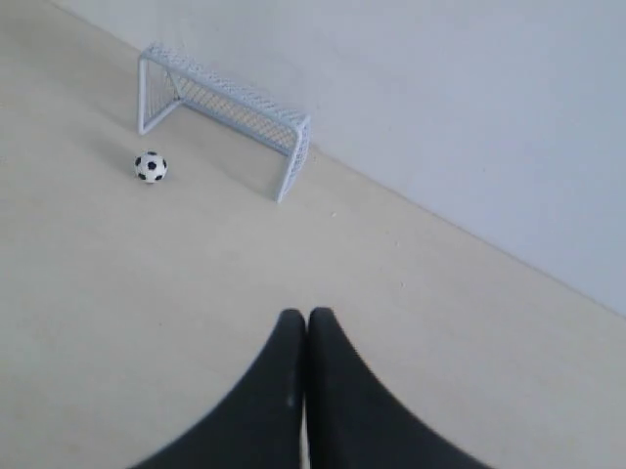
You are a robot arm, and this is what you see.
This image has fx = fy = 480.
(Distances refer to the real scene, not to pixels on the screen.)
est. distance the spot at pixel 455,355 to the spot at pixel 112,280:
37.9 cm
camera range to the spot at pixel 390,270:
60.1 cm
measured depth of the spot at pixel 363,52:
56.6 cm
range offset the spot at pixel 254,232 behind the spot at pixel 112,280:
8.8 cm
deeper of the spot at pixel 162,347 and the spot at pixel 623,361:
the spot at pixel 623,361
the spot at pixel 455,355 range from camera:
54.8 cm
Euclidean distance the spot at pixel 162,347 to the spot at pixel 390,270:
28.3 cm
